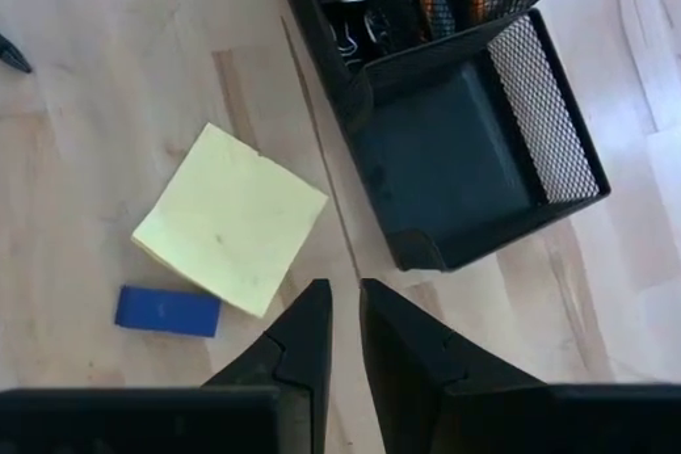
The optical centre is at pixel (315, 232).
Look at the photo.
Can you work out the 3D position of the blue eraser relative to the camera? Please use x forward, y left, z up and give the numbers in centimetres.
(21.0, 7.8, -4.0)
xyz of the yellow sticky note relative to the camera, in centimetres, axes x forward, y left, z up.
(22.4, 4.3, 0.3)
